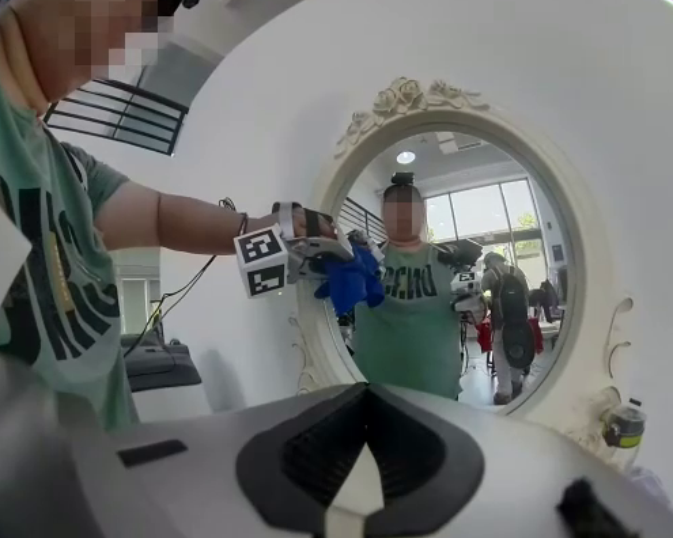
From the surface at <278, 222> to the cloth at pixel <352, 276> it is six inches.
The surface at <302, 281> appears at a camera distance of seventeen inches.
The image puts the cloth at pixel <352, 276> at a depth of fourteen inches.
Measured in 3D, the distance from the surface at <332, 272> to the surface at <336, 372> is eight inches.
